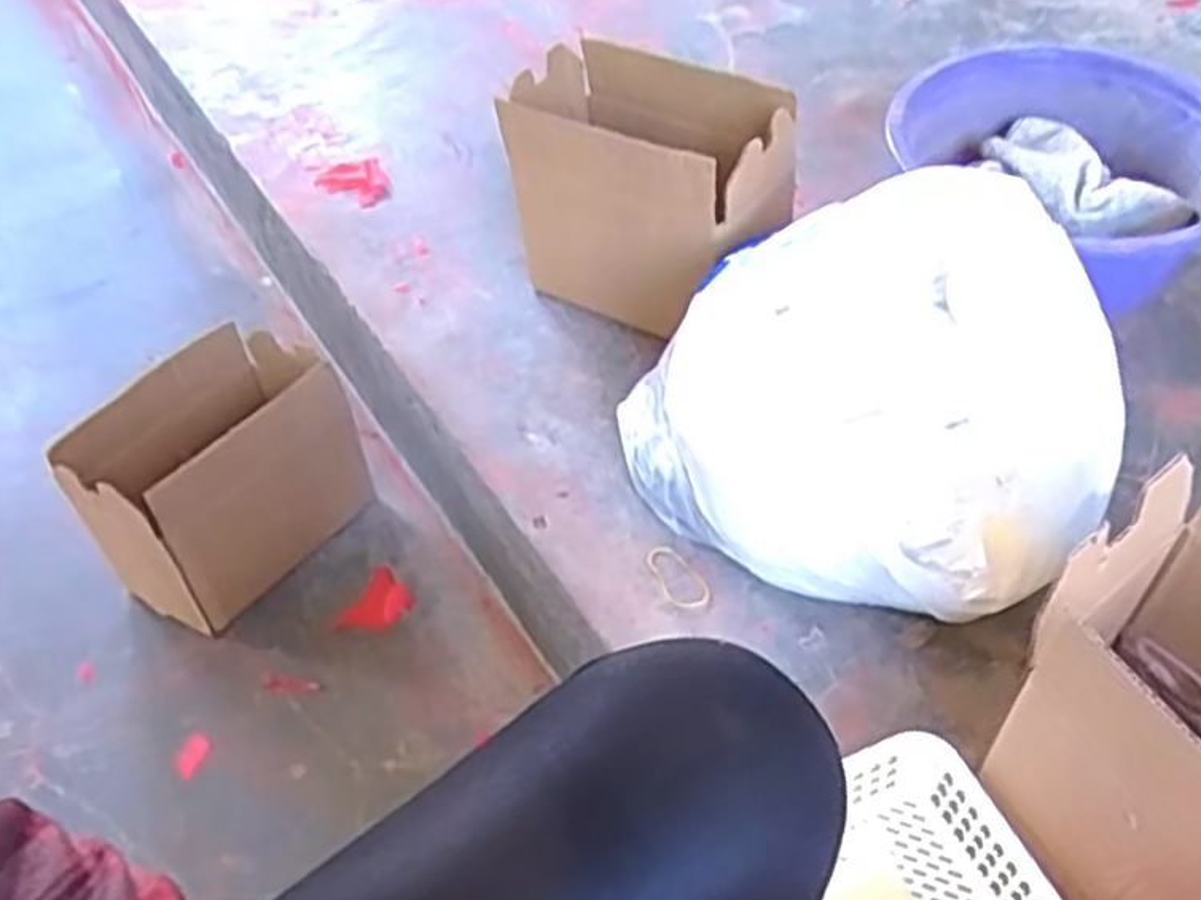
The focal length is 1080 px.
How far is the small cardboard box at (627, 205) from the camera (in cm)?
85.1
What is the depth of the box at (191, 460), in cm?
93.3
